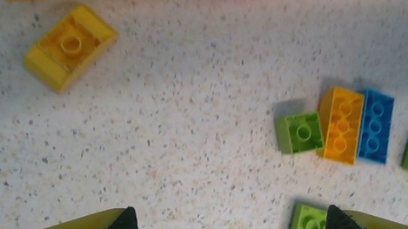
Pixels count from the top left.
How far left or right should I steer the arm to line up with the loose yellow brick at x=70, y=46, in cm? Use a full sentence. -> The side-to-side move that centers the gripper on the loose yellow brick at x=70, y=46 is 11.4 cm left.
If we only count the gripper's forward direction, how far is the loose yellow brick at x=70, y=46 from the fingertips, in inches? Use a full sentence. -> The axial distance from the jaws to the loose yellow brick at x=70, y=46 is 6.2 in.
